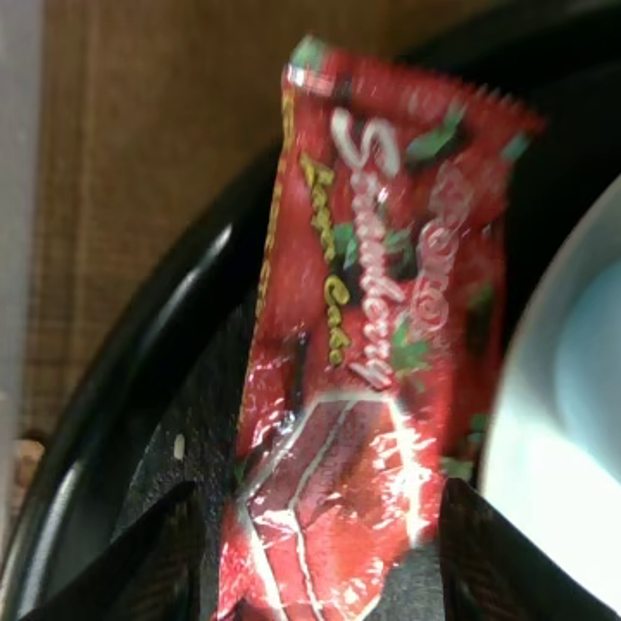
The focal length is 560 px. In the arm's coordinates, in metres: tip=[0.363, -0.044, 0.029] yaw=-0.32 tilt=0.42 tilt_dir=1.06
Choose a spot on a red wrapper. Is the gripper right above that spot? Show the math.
Red wrapper: at (376, 344)
Where the gripper would land: (315, 485)
Gap right in the image ≈ 0.011 m
Gap up in the image ≈ 0.027 m
Image right, in the arm's axes = (cos(yaw), sin(yaw)) = (cos(-0.32), sin(-0.32)) = (0.949, -0.315)
Image up, in the arm's axes = (-sin(yaw), cos(yaw)) = (0.315, 0.949)
Move = gap right · image right + gap up · image up = 0.011 · (0.949, -0.315) + 0.027 · (0.315, 0.949) = (0.019, 0.022) m
New position = tip + move = (0.363, -0.044) + (0.019, 0.022) = (0.382, -0.022) m
Length of the move = √(0.019² + 0.022²) = 0.029 m
Lined up (within 0.02 m)? 0.029 ≥ 0.02, so no
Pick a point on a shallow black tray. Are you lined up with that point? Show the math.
Shallow black tray: at (559, 50)
Where the gripper would land: (315, 485)
Gap right in the image ≈ 0.053 m
Gap up in the image ≈ 0.089 m
Image right, in the arm's axes = (cos(yaw), sin(yaw)) = (cos(-0.32), sin(-0.32)) = (0.949, -0.315)
Image up, in the arm's axes = (-sin(yaw), cos(yaw)) = (0.315, 0.949)
Move = gap right · image right + gap up · image up = 0.053 · (0.949, -0.315) + 0.089 · (0.315, 0.949) = (0.078, 0.068) m
New position = tip + move = (0.363, -0.044) + (0.078, 0.068) = (0.441, 0.024) m
Length of the move = √(0.078² + 0.068²) = 0.103 m
Lined up (within 0.02 m)? 0.103 ≥ 0.02, so no
